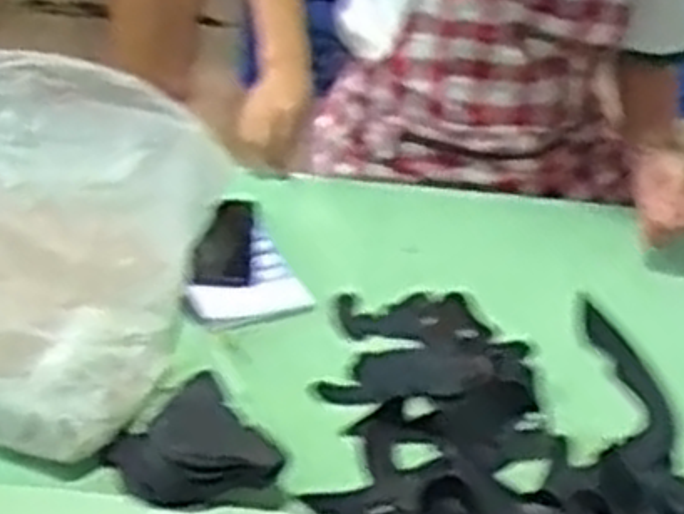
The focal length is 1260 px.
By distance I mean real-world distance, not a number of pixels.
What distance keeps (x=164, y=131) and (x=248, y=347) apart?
228mm

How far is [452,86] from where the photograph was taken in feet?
4.74

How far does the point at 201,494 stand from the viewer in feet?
3.48

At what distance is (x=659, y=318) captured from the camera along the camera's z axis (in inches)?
53.08

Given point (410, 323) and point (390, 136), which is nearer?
point (410, 323)

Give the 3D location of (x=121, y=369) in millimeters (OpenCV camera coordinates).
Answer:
(-205, 104, 1159)

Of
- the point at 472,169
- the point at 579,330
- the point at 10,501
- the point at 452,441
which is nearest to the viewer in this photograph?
the point at 10,501

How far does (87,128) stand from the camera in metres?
1.22

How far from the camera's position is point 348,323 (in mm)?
1268

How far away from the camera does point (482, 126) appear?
1.47m

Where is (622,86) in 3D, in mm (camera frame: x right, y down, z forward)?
(340, -206, 1547)

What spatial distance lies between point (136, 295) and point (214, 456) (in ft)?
0.63

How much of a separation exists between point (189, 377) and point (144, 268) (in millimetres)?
121

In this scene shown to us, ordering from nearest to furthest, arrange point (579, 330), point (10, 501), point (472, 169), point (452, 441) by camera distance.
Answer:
point (10, 501) → point (452, 441) → point (579, 330) → point (472, 169)

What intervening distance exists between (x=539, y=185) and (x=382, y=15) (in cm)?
27.0

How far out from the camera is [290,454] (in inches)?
43.60

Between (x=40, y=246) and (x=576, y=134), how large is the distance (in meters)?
0.68

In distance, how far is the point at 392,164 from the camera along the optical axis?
1.50 m

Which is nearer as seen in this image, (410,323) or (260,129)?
(410,323)

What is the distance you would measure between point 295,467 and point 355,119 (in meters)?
0.52

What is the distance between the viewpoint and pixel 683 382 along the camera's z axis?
1.26 m

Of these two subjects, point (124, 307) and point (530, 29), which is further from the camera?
point (530, 29)

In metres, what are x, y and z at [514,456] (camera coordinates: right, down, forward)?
(0.159, 0.185, 1.171)
